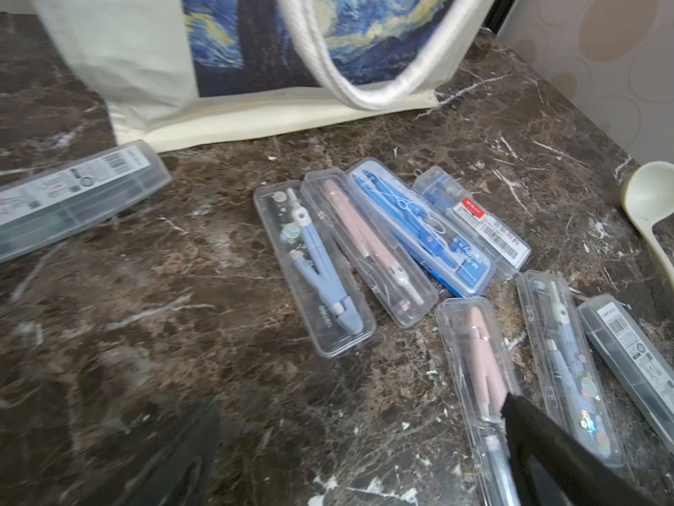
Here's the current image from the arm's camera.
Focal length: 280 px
Query: 0.48 m: is the spot at <58, 129> farther than that from the camera? Answer in JSON.
Result: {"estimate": false}
Query: What's the difference between how far the spot at <49, 135> is and how far the spot at <521, 483> is from the camera (m)? Answer in JSON.
Result: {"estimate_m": 0.169}
Query: Along the viewing direction, how far away is the spot at <611, 304> (m)? Answer in JSON.
Result: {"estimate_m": 0.237}
Query: What's the z-distance of the spot at <230, 93> from the camera (m)? Answer in JSON.
Result: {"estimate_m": 0.225}
Query: depth of the spot at <200, 98>
Give it in m. Answer in JSON.
Result: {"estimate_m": 0.222}
Query: Looking at this photo, what's the depth of the spot at <499, 274> (m)? Answer in JSON.
Result: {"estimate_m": 0.254}
Query: Distance from the spot at <499, 274> to the spot at <230, 93> (m)? Answer in JSON.
Result: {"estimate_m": 0.271}
